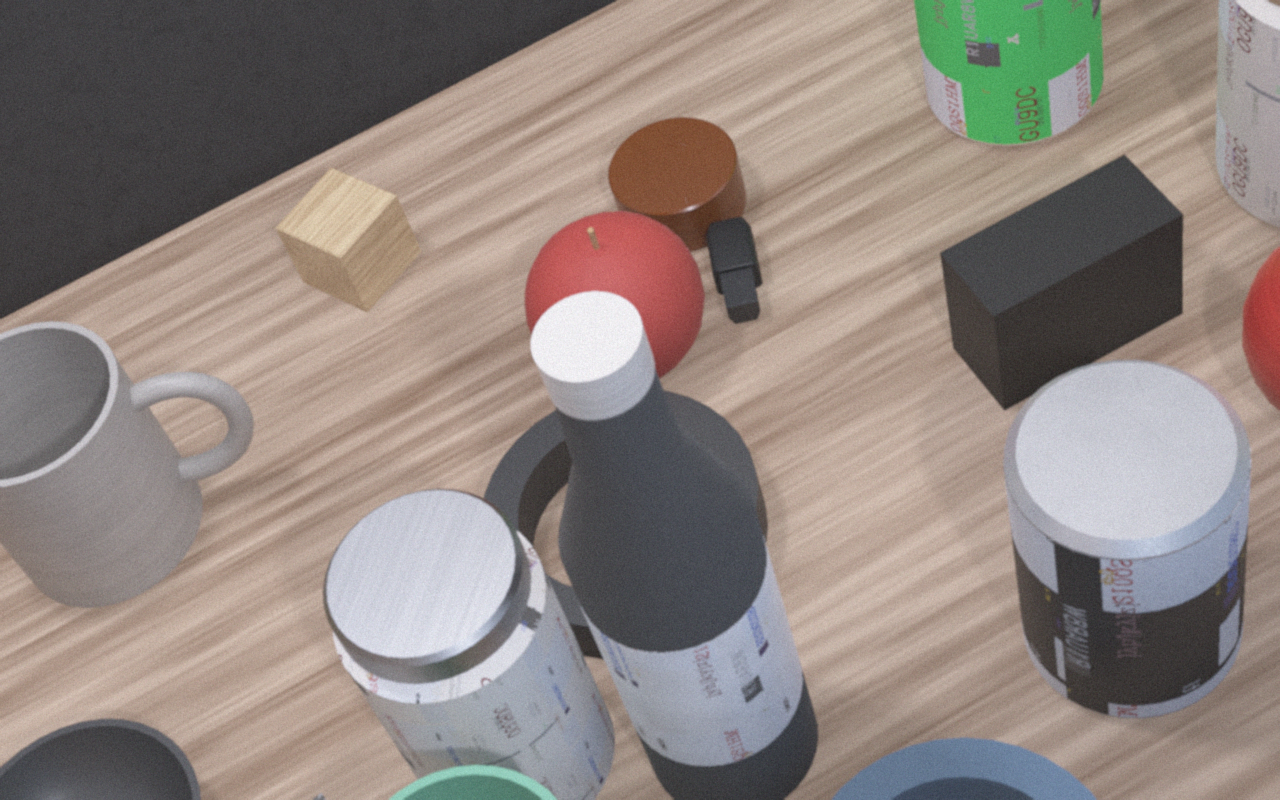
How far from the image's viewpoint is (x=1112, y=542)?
2.032 ft

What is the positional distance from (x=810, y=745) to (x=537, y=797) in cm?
13.7

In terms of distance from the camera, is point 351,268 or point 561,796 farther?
point 351,268

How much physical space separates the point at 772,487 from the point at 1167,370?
0.18 metres

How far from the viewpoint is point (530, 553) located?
2.162 ft

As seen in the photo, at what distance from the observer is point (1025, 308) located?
0.75 metres

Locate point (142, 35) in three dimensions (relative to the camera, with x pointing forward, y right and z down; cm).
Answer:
(113.8, -27.1, -19.9)

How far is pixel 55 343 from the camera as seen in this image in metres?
0.80

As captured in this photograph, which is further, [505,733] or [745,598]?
[505,733]

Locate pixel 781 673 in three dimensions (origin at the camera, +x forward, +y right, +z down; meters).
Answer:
(0.664, 0.045, 0.087)

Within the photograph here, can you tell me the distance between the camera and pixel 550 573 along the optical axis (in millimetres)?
786

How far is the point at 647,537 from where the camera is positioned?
1.930 ft

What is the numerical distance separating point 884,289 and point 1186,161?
134 millimetres

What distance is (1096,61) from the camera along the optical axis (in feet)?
2.78

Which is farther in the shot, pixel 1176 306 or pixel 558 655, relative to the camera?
pixel 1176 306

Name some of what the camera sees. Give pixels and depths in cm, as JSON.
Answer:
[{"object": "can", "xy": [1129, 535], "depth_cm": 61.9}, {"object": "jar", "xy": [466, 644], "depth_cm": 62.3}]

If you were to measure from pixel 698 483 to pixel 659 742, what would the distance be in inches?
4.87

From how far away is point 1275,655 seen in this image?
706 mm
